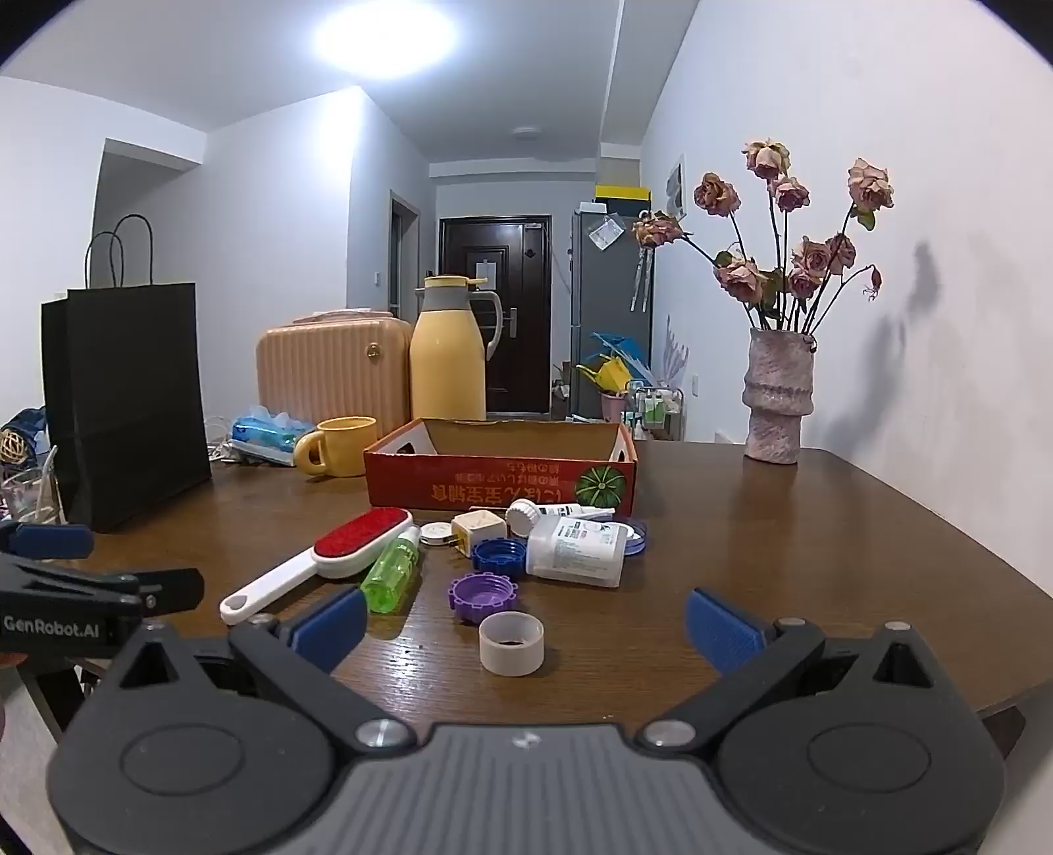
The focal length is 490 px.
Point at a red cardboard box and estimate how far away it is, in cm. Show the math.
Location: (501, 487)
Edge pixels: (364, 463), (636, 468)
Apparent size = √((636 − 364)² + (468 − 463)²) = 272 px
Real size ≈ 32.8 cm
Depth = focal length × real size ÷ apparent size = 490 × 32.8 ÷ 272 = 59.1 cm
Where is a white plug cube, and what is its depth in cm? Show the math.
Location: (478, 527)
Edge pixels: (455, 540), (498, 516)
Apparent size = √((498 − 455)² + (540 − 516)²) = 49 px
Real size ≈ 4.9 cm
Depth = focal length × real size ÷ apparent size = 490 × 4.9 ÷ 49 = 49.0 cm
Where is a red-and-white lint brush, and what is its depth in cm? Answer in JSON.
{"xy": [316, 566], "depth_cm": 41.3}
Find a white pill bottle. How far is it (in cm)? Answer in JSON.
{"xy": [580, 550], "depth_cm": 41.3}
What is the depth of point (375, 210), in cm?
312.3
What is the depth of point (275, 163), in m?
2.569
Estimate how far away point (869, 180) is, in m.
0.486
